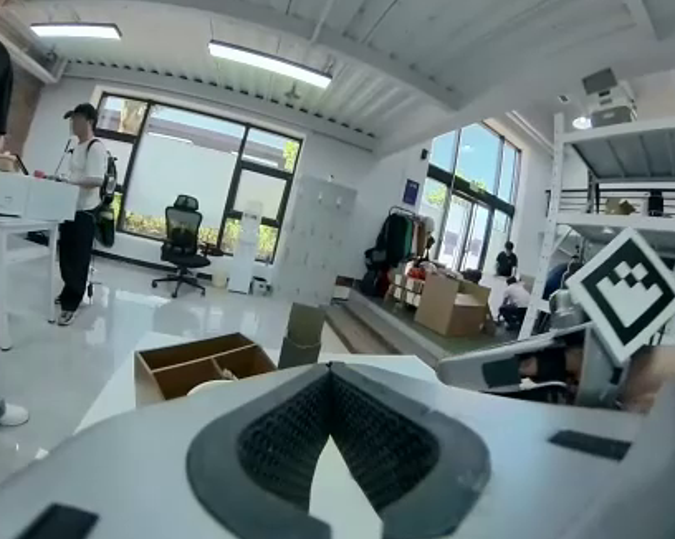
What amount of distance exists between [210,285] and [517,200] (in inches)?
288.19

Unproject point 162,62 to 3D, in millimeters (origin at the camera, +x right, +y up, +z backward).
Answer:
(-2313, 2719, -2197)

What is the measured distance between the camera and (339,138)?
3657mm

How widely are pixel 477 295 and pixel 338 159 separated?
113.09 inches

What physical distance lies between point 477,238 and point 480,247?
24.1 cm

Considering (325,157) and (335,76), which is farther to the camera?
(325,157)

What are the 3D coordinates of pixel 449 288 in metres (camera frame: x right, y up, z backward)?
(1.193, -0.217, -2.572)

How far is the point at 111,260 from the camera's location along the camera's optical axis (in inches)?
112.29

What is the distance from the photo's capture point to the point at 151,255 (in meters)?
3.102

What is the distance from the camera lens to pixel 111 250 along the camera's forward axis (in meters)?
2.862

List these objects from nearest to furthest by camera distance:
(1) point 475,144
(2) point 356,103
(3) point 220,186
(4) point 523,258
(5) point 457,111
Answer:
(5) point 457,111
(2) point 356,103
(3) point 220,186
(1) point 475,144
(4) point 523,258

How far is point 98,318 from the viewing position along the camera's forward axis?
155.7cm

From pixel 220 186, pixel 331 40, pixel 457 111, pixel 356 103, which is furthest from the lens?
pixel 220 186

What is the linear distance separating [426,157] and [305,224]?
276.2 centimetres

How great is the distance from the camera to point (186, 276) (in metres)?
3.074

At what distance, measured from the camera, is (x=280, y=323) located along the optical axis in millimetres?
2634

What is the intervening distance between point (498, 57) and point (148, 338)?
2783 mm

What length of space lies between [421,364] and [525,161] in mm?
7602

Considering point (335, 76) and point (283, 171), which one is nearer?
point (335, 76)

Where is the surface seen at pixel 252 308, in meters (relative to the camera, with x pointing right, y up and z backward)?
(-0.985, -0.465, -2.806)

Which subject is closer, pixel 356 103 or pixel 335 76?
pixel 335 76

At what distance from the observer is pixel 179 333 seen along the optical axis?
184.8cm

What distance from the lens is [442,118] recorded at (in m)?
2.417
